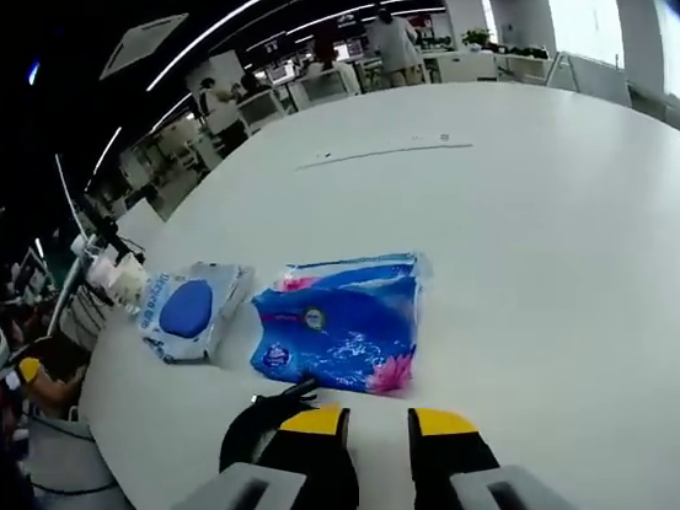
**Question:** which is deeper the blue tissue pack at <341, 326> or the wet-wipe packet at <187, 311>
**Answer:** The wet-wipe packet

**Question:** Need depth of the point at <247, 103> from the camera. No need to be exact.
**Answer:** Around 233 cm

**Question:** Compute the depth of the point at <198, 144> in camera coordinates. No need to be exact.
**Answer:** Around 324 cm

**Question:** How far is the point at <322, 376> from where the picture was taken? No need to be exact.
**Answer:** Around 16 cm

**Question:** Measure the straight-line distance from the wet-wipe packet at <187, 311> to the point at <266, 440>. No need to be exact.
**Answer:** Around 19 cm

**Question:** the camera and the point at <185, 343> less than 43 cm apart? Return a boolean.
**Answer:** True

